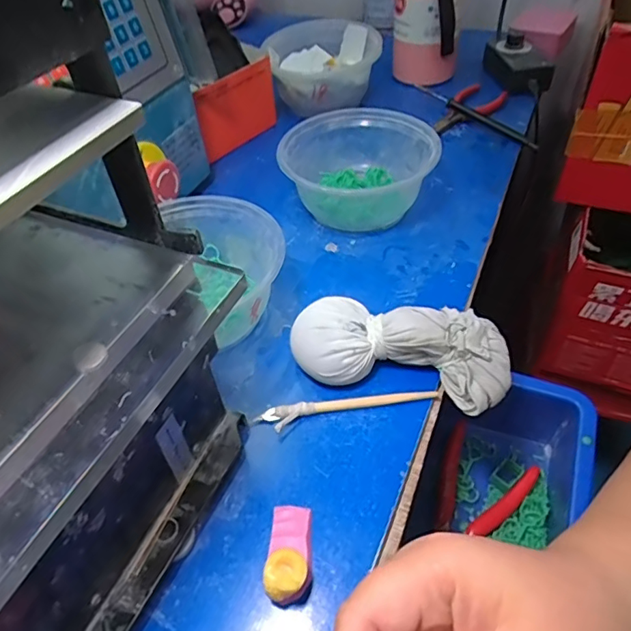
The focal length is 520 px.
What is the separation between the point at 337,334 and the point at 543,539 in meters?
0.236

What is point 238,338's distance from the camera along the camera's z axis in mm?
370

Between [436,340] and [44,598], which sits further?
[436,340]

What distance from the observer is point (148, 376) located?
16.6cm

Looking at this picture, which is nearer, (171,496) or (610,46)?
(171,496)

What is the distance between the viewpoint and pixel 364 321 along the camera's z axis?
340mm

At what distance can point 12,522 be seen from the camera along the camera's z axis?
0.138 metres

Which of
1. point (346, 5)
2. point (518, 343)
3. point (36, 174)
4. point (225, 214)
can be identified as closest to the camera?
point (36, 174)

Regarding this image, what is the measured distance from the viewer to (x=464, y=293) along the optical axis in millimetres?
396

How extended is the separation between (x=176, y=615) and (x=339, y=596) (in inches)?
3.25

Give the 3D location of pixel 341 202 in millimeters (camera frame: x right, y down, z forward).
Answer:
(21, -93, 425)

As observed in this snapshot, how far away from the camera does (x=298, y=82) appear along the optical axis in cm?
55.7

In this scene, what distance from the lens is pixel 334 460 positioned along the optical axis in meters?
0.309

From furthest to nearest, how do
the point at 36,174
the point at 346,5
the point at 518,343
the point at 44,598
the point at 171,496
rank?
1. the point at 518,343
2. the point at 346,5
3. the point at 171,496
4. the point at 44,598
5. the point at 36,174

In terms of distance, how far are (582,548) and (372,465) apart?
0.402 ft

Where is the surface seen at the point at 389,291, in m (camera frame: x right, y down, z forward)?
(0.058, -0.018, 0.400)

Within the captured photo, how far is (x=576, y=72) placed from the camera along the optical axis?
71.1cm

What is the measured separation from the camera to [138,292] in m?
0.201

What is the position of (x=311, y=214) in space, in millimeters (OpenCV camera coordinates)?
(-4, -91, 461)

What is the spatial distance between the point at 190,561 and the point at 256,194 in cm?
33.8

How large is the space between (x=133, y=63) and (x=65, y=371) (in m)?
0.299

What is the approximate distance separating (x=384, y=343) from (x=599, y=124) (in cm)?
37.9

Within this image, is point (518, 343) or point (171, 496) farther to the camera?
point (518, 343)
